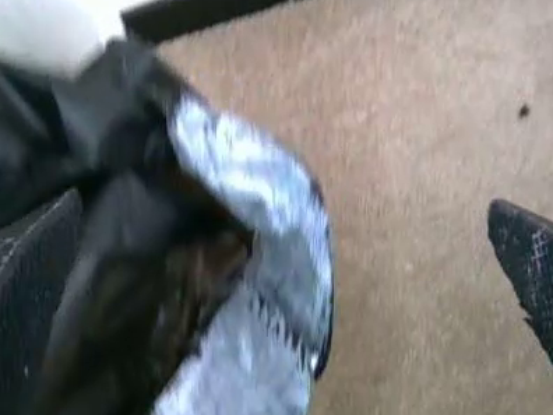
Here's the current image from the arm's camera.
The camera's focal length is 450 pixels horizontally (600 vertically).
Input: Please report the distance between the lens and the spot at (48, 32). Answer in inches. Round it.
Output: 11 inches
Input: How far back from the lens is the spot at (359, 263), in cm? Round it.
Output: 42 centimeters
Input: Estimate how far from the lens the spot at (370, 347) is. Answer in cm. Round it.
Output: 39 centimeters
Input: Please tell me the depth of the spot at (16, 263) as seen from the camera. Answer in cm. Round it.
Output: 8 centimeters
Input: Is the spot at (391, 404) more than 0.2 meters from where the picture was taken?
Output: yep
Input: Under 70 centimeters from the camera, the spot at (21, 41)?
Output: yep
